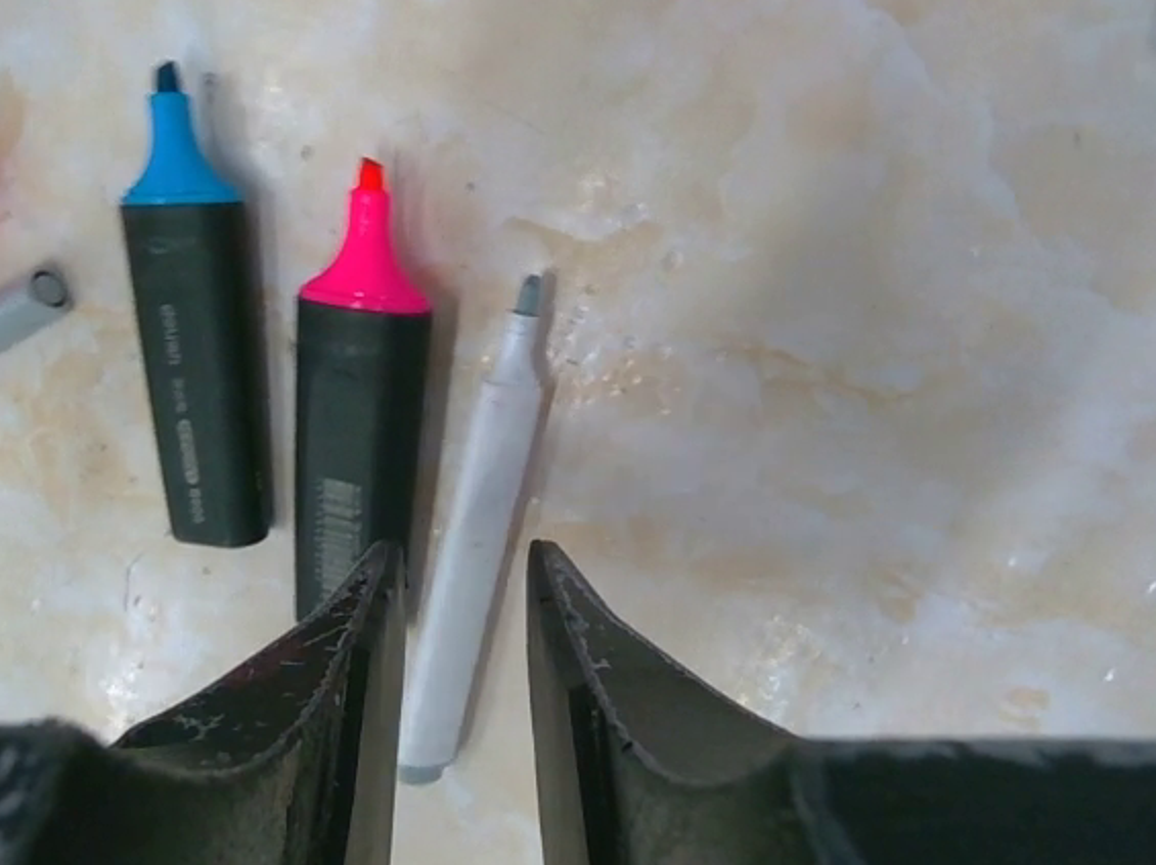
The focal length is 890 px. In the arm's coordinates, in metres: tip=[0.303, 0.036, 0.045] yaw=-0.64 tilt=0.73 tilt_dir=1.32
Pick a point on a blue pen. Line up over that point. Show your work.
Blue pen: pixel (187, 225)
Going straight down, the gripper lands at: (510, 518)
Offset right in the image ≈ -0.065 m
Offset up in the image ≈ 0.055 m
Image right, in the arm's axes = (cos(yaw), sin(yaw)) = (cos(-0.64), sin(-0.64)) = (0.802, -0.597)
Image up, in the arm's axes = (-sin(yaw), cos(yaw)) = (0.597, 0.802)
Move = offset right * image right + offset up * image up = -0.065 * (0.802, -0.597) + 0.055 * (0.597, 0.802) = (-0.019, 0.083) m
Target = tip + move = (0.303, 0.036) + (-0.019, 0.083) = (0.284, 0.119) m
Length of the move = sqrt((-0.019)^2 + 0.083^2) = 0.085 m
Lined up to begin with (within 0.02 m)? 0.085 >= 0.02, so no
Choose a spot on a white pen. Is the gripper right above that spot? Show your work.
White pen: pixel (506, 410)
Going straight down, the gripper lands at: (510, 518)
Offset right in the image ≈ -0.001 m
Offset up in the image ≈ 0.022 m
Image right, in the arm's axes = (cos(yaw), sin(yaw)) = (cos(-0.64), sin(-0.64)) = (0.802, -0.597)
Image up, in the arm's axes = (-sin(yaw), cos(yaw)) = (0.597, 0.802)
Move = offset right * image right + offset up * image up = -0.001 * (0.802, -0.597) + 0.022 * (0.597, 0.802) = (0.012, 0.018) m
Target = tip + move = (0.303, 0.036) + (0.012, 0.018) = (0.315, 0.054) m
Length of the move = sqrt(0.012^2 + 0.018^2) = 0.022 m
Lined up (within 0.02 m)? 0.022 >= 0.02, so no
